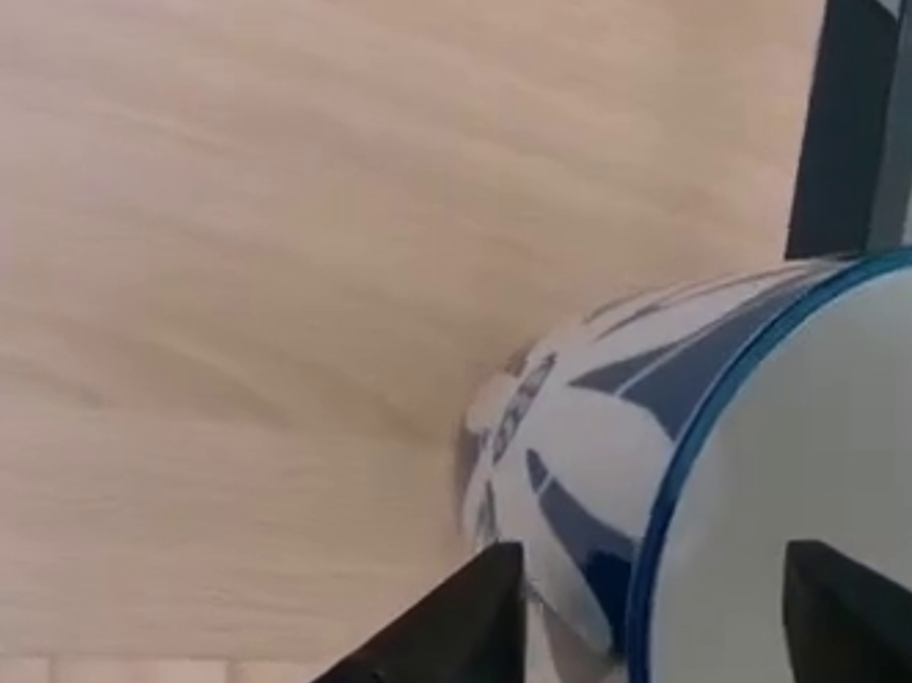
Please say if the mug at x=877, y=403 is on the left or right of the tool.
I'd say right.
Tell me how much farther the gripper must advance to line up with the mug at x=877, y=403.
Something like 27 millimetres.
